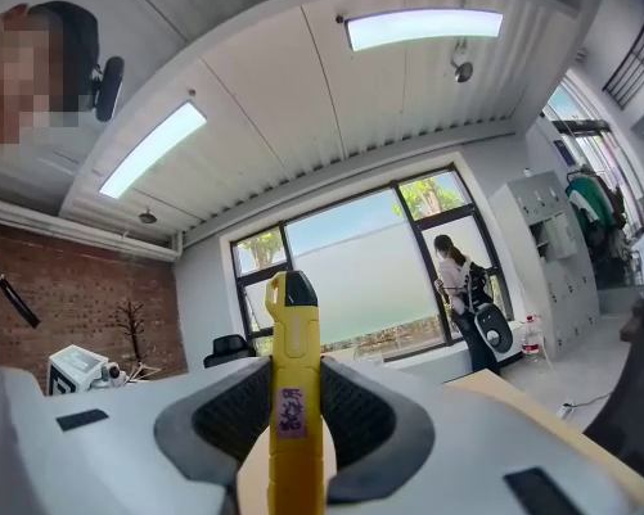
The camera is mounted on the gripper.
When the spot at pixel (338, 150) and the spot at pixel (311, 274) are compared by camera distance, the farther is the spot at pixel (311, 274).
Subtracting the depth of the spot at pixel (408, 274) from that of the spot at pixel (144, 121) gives -1.42 metres.
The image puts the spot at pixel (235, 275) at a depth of 2.86 metres.
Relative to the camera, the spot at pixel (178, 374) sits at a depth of 2.26 metres.
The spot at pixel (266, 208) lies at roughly 2.61 metres from the camera.
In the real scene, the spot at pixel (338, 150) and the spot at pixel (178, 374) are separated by 3.96 metres, point to point.
